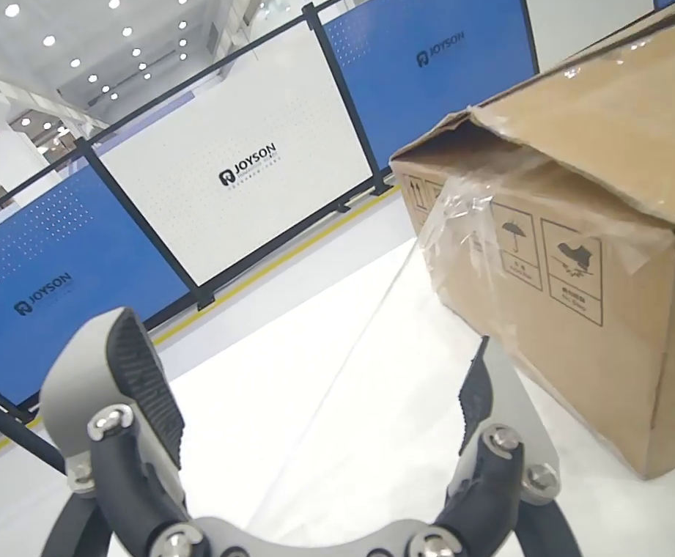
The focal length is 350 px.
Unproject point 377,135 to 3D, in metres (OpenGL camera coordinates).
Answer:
(0.248, 0.907, -2.372)

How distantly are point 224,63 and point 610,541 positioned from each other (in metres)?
2.367

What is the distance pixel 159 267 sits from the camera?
2.105 m

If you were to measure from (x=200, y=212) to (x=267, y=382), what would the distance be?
1.941 m

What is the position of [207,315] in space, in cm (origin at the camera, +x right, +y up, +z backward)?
(-80.4, -22.5, -210.0)

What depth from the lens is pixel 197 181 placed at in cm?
205.7

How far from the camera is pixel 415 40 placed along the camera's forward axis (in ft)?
7.495

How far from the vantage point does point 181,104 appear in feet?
6.416

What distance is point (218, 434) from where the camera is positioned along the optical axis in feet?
1.178

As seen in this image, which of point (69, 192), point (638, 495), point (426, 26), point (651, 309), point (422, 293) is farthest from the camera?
point (426, 26)

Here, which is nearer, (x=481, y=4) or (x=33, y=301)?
(x=33, y=301)

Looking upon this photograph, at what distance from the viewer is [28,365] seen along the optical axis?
195.2cm

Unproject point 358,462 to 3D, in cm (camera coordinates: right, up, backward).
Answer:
(1.8, -14.8, -26.8)

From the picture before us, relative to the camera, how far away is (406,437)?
27.1cm

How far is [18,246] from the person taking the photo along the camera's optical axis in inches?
70.32

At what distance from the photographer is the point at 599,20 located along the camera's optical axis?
2624 millimetres

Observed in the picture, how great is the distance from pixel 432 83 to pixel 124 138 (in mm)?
1893

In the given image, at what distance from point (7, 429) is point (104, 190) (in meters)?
1.810

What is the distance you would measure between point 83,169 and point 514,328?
89.44 inches

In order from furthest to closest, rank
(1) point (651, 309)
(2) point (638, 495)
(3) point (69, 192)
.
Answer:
1. (3) point (69, 192)
2. (2) point (638, 495)
3. (1) point (651, 309)

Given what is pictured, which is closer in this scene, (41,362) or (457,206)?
(457,206)

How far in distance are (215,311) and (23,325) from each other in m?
1.178

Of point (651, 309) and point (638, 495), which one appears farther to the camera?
point (638, 495)
